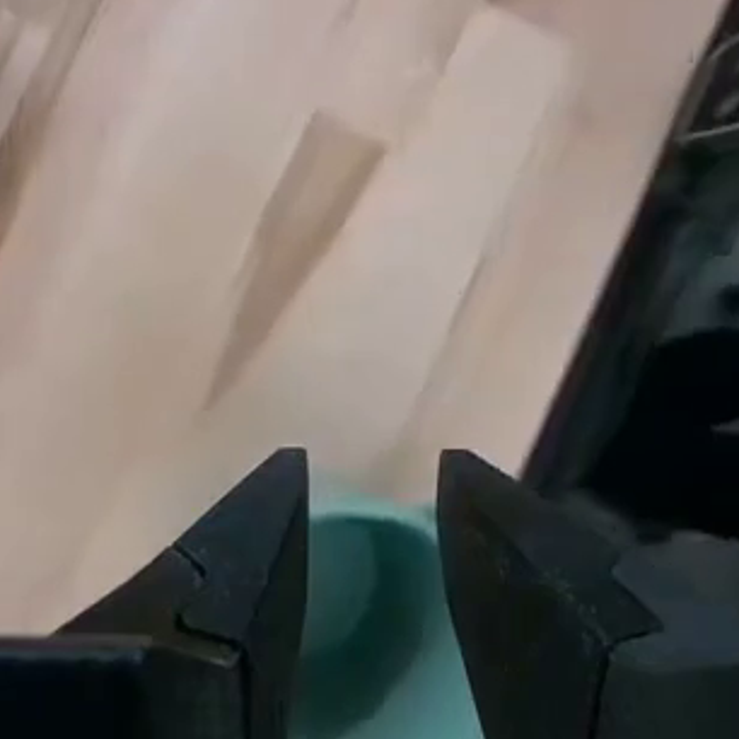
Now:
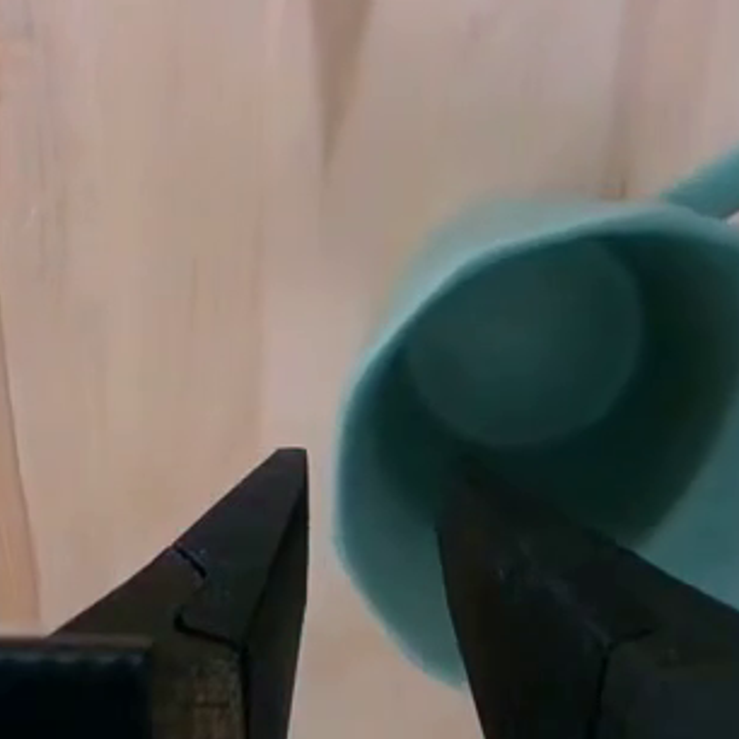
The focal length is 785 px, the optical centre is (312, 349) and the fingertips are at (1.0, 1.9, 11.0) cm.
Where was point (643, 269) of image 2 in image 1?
[381, 550]
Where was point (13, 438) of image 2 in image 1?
out of view
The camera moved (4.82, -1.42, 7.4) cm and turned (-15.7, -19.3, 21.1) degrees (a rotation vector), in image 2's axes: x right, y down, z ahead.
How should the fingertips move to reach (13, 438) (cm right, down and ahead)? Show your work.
In image 1: out of view, so can't triangulate
Depth ≈ 23.8 cm
Right of the camera = (x − centre x) × depth / focal length = (13 − 312) × 23.8 / 785 = -9.1 cm
Down from the camera = (y − centre y) × depth / focal length = (438 − 349) × 23.8 / 785 = 2.7 cm
From the fingertips = (right, down, depth) − fingertips = (-9.1, 2.7, 23.8) − (1.0, 1.9, 11.0) = (-10.1, 0.8, 12.8) cm
Between the fingers? no
